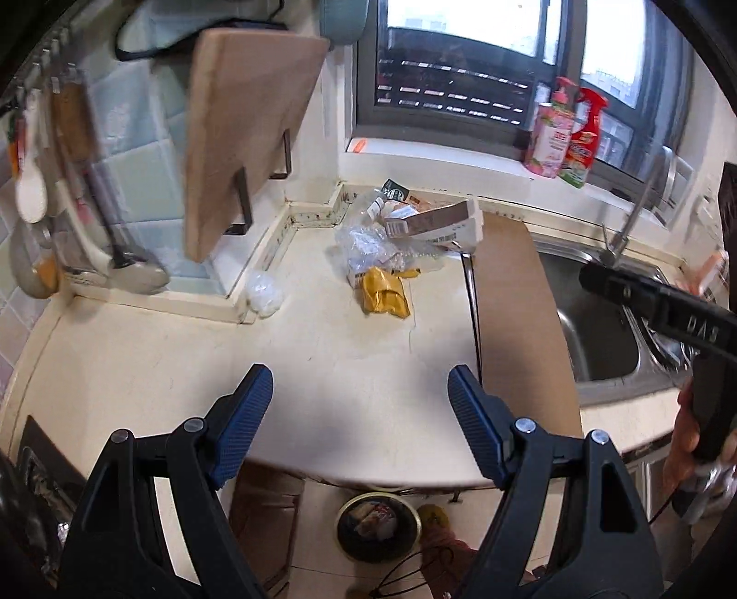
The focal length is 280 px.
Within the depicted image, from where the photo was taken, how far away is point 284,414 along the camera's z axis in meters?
0.320

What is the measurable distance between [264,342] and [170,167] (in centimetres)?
26.6

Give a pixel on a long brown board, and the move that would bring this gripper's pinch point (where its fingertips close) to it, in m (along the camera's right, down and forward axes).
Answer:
[515, 323], offset (0.252, 0.016, 0.288)

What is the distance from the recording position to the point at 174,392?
320mm

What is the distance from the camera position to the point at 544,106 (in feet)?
1.594

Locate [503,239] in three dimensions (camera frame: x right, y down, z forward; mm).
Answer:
(306, -117, 560)

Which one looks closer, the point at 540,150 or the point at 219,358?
the point at 219,358

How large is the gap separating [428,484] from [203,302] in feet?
1.293

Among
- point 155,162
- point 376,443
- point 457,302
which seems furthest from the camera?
point 457,302

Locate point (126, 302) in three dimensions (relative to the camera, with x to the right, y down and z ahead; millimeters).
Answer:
(-460, 20, 403)

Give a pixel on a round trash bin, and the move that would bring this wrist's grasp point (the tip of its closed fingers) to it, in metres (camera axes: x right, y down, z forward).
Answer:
[378,525], offset (0.051, 0.754, 0.586)

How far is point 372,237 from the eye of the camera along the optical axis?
455mm

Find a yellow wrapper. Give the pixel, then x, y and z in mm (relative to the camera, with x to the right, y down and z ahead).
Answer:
[385,294], at (31, 3, 410)

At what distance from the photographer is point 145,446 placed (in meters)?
0.061

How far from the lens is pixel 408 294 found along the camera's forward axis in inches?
17.80

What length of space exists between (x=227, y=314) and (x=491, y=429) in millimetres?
400

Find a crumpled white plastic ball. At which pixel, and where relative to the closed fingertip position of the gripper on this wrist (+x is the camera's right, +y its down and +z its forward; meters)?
(263, 292), offset (-0.152, -0.035, 0.279)

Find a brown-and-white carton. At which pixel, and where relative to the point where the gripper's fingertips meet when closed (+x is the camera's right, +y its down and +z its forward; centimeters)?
[437, 223], offset (12.3, -15.0, 32.0)

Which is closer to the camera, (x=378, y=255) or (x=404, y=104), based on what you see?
(x=378, y=255)

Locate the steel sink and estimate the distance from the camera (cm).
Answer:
[599,331], 57.8 cm

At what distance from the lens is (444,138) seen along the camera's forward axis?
65.5 centimetres

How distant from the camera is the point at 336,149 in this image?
0.565 meters

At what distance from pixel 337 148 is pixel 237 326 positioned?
1.395ft
